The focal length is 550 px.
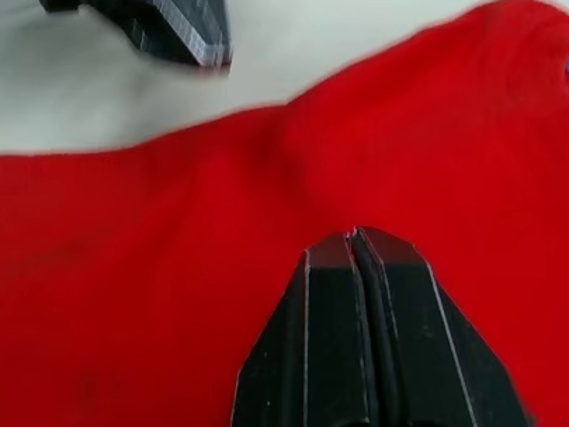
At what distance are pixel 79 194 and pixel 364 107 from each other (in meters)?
0.090

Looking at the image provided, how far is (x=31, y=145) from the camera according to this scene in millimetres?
179

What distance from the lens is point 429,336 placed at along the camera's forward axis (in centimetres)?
6.1

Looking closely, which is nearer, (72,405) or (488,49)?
(72,405)

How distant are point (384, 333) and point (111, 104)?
6.18 inches

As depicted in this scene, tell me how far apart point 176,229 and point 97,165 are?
4.3 centimetres

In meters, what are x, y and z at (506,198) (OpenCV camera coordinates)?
(0.064, -0.004, 0.154)

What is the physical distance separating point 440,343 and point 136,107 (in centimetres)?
15.5

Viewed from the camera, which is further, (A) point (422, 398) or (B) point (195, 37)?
(B) point (195, 37)

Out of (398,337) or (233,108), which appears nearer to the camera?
(398,337)

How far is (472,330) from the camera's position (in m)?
0.065

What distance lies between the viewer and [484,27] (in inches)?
7.85

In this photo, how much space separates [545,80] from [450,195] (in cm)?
6.3

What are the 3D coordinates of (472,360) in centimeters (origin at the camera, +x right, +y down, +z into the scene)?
(2.1, 1.7, 6.0)

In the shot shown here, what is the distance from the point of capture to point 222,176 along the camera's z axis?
15.9cm

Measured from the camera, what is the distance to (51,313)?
13.6cm

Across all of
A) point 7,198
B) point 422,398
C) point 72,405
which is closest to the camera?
point 422,398

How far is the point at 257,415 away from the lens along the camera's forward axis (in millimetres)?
60

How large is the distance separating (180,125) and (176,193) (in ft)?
0.099

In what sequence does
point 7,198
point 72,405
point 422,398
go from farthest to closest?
point 7,198
point 72,405
point 422,398

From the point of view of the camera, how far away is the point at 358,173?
15.2 centimetres

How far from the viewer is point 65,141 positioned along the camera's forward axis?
179 millimetres

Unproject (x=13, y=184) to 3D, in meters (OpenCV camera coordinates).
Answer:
(-0.080, -0.008, 0.169)
